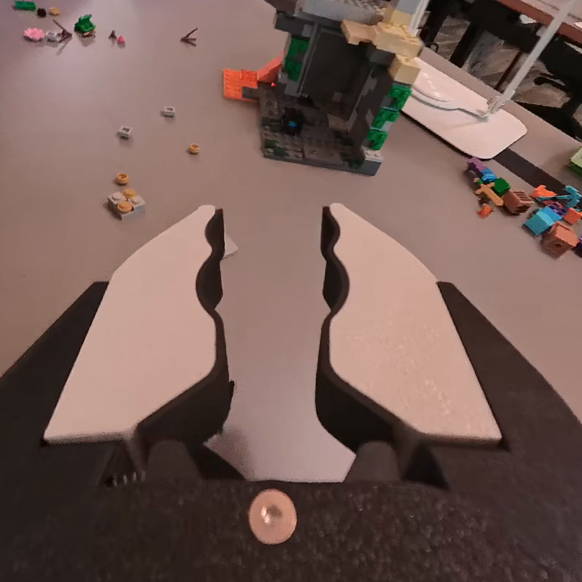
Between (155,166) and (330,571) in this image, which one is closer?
(330,571)

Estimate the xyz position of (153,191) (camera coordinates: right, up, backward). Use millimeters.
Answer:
(-90, 66, -247)

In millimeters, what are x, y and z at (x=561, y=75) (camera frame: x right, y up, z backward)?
(1121, 906, -1600)

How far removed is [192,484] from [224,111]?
0.33 metres

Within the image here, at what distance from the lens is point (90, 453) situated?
6.3cm

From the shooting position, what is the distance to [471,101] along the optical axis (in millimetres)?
479

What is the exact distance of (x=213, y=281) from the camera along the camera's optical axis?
10.4cm

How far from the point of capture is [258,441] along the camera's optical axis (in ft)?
0.60

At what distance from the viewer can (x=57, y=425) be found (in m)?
0.07

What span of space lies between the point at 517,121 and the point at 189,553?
577 millimetres

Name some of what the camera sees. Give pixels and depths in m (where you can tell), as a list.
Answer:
- tower [337, 79]: 0.351 m
- thin light-grey plate [232, 249]

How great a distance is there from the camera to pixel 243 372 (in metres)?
0.20

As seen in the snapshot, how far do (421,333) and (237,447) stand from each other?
0.12 metres

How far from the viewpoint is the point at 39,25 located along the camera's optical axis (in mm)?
320

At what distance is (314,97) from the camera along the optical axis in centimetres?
36.3

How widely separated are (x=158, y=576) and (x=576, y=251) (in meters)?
0.40
